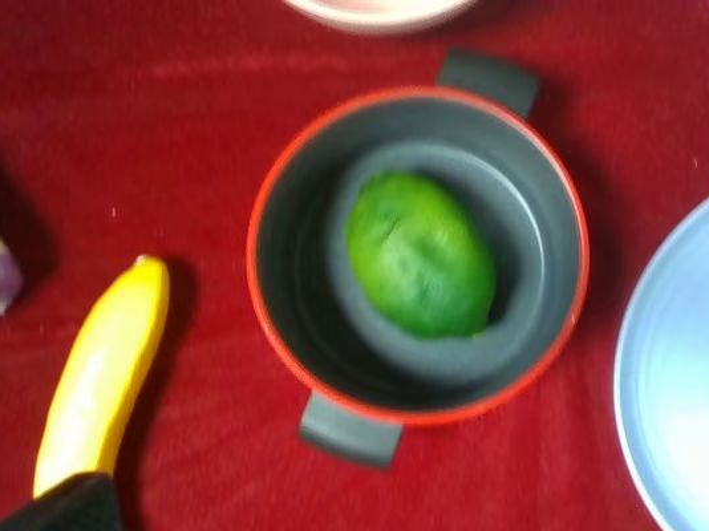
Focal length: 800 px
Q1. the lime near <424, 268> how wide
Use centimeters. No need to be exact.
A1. 6cm

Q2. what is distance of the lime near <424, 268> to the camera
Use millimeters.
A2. 342mm

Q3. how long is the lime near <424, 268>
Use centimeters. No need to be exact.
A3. 8cm

